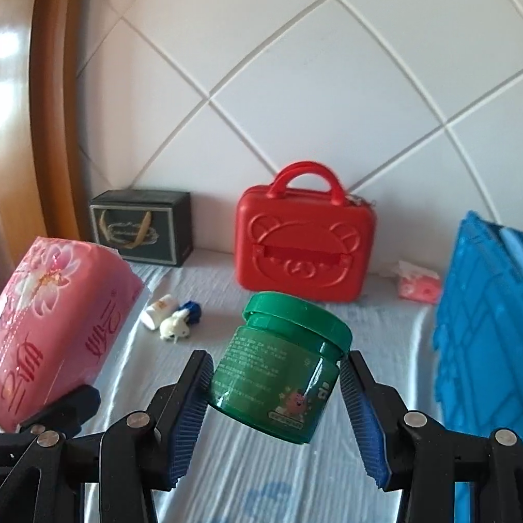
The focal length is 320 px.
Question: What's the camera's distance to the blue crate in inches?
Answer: 9

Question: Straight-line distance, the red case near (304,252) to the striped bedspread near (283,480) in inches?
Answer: 17

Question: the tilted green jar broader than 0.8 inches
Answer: Yes

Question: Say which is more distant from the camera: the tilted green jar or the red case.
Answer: red case

